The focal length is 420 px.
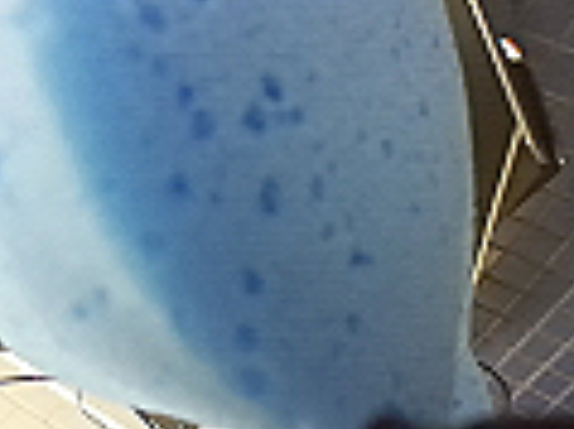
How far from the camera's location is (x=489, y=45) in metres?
0.28

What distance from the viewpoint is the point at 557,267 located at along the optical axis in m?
0.66

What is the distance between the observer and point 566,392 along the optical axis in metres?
0.75

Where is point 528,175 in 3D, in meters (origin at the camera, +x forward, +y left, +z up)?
(0.306, -0.167, 0.027)

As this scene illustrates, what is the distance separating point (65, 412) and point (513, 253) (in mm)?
1117

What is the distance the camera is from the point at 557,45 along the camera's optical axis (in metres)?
0.54

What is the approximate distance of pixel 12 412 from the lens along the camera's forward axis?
1.02m

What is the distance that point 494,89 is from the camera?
0.28 m

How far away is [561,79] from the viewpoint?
21.71 inches

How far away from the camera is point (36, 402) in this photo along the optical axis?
3.435 ft

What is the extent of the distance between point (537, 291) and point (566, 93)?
0.30 meters

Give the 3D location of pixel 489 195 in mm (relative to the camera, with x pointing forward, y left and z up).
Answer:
(311, -143, 14)

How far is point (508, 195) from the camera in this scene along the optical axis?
0.31 meters

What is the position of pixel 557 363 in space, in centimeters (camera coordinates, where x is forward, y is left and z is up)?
(73.2, -44.9, -25.0)
